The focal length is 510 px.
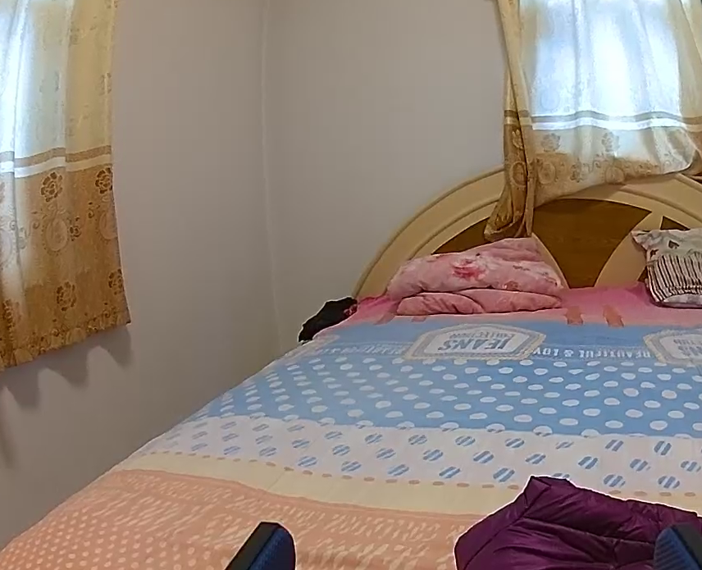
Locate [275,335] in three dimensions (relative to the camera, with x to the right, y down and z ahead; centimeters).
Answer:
(-38.5, 24.4, 252.3)

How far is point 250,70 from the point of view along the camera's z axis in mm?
2306

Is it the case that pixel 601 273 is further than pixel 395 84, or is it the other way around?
pixel 395 84

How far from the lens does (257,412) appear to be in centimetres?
91.3

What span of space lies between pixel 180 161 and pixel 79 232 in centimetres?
58.4

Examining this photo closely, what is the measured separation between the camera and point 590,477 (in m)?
0.54

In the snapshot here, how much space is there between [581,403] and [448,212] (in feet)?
4.55

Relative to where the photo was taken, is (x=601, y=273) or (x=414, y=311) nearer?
(x=414, y=311)

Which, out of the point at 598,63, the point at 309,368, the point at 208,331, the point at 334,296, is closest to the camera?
the point at 309,368

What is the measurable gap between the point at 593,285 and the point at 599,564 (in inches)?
68.54

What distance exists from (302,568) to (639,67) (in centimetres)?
198.5

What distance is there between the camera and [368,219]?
224.8cm

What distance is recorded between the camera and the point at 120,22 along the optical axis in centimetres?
157.0

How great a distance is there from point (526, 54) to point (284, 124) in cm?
115.5

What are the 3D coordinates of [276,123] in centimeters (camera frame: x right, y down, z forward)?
(-39.2, -80.1, 240.2)

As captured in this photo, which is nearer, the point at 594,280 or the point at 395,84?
the point at 594,280

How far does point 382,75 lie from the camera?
214.3 centimetres

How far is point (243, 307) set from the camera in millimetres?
2309

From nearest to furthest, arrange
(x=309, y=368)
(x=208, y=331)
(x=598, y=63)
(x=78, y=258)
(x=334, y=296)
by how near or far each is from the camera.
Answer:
(x=309, y=368) < (x=78, y=258) < (x=598, y=63) < (x=208, y=331) < (x=334, y=296)

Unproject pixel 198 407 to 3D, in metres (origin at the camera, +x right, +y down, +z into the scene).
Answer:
(-0.653, 0.476, 2.011)

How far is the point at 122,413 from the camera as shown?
1655 mm

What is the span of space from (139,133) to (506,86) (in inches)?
55.52

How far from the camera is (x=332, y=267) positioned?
92.83 inches
